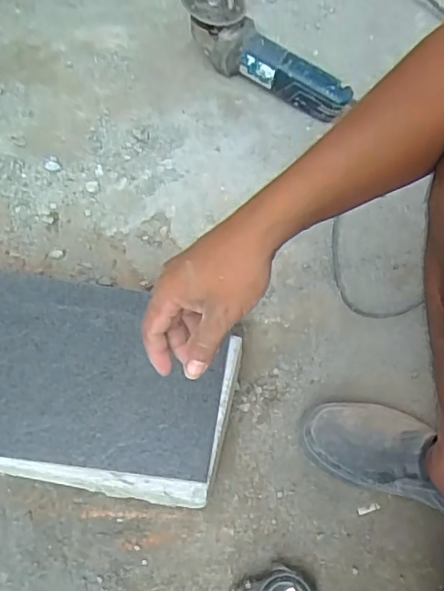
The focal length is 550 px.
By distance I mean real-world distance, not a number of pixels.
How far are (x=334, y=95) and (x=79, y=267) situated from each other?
0.47 meters

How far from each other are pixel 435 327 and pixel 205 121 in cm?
56.2

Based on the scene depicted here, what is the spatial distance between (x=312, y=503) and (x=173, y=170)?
51.7 cm

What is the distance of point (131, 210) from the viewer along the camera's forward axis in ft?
2.68

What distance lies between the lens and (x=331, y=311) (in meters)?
0.75

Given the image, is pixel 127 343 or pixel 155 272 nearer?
pixel 127 343

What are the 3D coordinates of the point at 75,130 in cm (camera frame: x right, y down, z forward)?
(-21.9, -24.7, 89.2)

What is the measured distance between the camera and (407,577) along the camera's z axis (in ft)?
1.96

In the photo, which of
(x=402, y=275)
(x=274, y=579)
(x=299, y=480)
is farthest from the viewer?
(x=402, y=275)

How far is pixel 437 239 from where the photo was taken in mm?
414

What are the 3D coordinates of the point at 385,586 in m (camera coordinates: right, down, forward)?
(0.189, 0.339, 0.595)

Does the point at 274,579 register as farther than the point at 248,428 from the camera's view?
No

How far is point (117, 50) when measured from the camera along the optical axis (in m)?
0.97

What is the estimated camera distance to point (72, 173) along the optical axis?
2.826ft

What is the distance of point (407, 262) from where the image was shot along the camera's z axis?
80.1cm

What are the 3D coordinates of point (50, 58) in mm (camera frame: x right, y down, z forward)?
(-274, -379, 968)

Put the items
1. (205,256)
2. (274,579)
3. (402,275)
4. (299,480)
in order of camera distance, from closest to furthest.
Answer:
1. (205,256)
2. (274,579)
3. (299,480)
4. (402,275)

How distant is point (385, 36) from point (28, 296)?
2.453 feet

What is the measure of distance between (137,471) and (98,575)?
0.14m

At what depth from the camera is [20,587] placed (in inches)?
24.00

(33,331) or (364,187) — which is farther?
(33,331)

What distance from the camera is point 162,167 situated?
85.4 cm

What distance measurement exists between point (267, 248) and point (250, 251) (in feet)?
0.04
